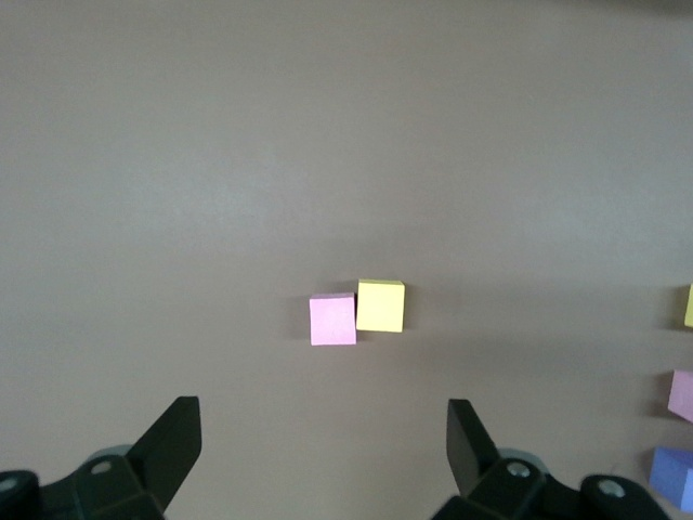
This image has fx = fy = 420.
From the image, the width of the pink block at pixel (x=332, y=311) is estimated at 2.3 in.
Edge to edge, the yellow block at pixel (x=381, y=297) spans 2.4 in.
